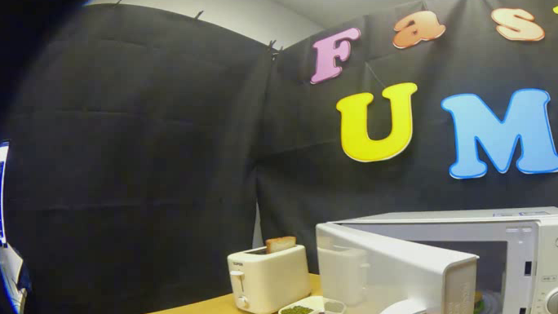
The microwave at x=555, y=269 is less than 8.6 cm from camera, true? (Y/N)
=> N
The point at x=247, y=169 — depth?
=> 129.4 cm
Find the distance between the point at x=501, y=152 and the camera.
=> 54.1 cm
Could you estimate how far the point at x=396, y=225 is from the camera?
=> 31.4 cm
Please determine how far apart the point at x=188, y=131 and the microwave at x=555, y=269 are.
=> 125.5 cm
